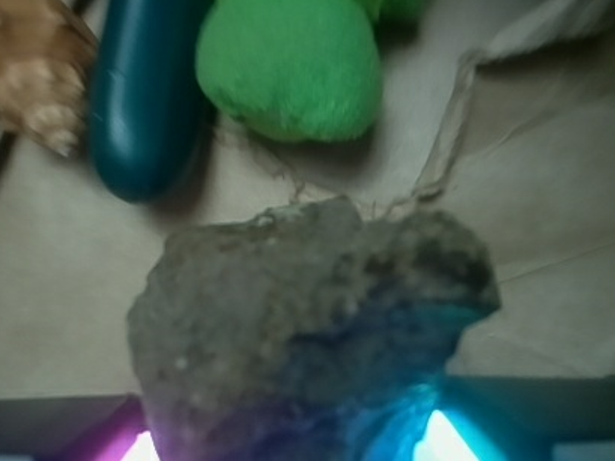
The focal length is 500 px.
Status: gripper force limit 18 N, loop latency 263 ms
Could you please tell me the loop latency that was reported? 263 ms
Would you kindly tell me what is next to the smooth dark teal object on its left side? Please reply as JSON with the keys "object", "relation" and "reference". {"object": "brown seashell", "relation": "next to, on the left", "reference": "smooth dark teal object"}
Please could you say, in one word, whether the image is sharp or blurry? Blurry
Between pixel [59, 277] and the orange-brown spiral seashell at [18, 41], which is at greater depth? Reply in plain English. Pixel [59, 277] lies farther out.
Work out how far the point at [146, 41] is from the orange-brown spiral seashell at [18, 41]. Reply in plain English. Close to 3 cm.
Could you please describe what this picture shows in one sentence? A rough grey rock lit by pink and blue light sits near a fuzzy green object, a smooth dark teal rounded object and a spiky brown seashell on a creased, pale brown surface.
